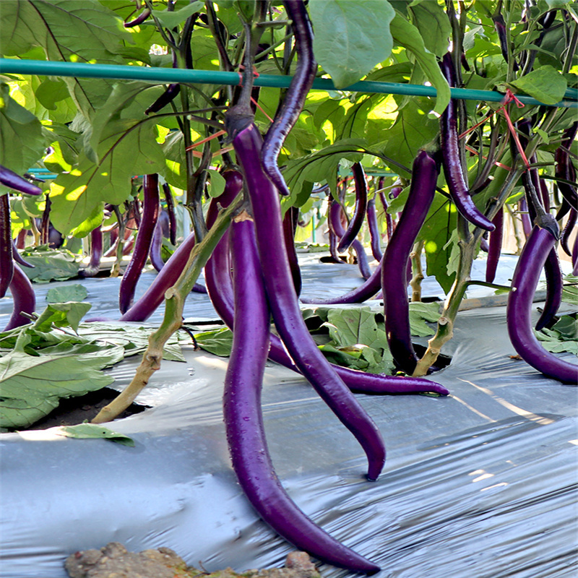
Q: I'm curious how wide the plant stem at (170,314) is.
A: about 1.6 centimeters
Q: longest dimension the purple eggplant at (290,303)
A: about 31.4 centimeters
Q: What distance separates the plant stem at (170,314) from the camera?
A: about 79.1 centimeters
